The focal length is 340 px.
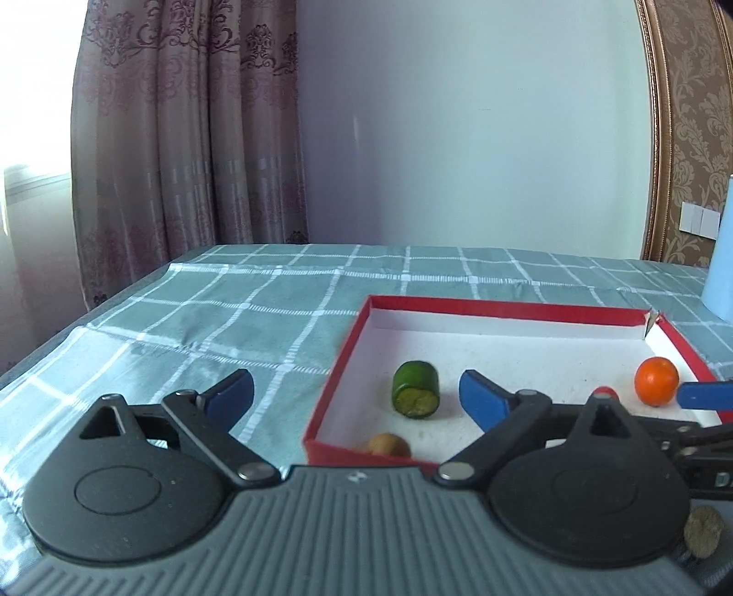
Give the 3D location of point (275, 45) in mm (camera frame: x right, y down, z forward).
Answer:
(-300, -891, 978)

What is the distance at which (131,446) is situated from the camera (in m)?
0.059

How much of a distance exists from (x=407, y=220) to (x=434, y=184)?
0.534ft

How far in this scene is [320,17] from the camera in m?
0.971

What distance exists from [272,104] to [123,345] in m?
1.039

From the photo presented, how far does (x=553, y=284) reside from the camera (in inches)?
16.80

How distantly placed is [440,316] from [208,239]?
0.759 meters

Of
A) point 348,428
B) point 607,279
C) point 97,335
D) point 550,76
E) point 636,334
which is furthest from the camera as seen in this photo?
point 550,76

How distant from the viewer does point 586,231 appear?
3.031 feet

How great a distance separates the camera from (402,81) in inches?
38.94

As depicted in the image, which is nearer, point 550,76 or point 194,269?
point 194,269

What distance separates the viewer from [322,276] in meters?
0.465

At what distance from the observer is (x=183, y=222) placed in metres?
0.766

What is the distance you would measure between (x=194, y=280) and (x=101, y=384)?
0.254 metres

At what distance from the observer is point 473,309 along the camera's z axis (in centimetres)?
31.3

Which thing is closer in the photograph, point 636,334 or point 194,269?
point 636,334

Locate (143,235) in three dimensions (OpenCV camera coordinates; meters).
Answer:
(-0.539, -0.141, 0.732)

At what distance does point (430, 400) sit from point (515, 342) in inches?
5.30

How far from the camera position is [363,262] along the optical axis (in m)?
0.530

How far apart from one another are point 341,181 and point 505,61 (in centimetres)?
72.8

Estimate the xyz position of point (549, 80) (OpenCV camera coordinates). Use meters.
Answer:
(0.601, -0.663, 0.802)

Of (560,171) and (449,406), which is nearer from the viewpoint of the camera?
(449,406)

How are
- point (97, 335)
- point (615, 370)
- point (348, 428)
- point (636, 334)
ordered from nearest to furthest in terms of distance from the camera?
point (348, 428), point (615, 370), point (636, 334), point (97, 335)
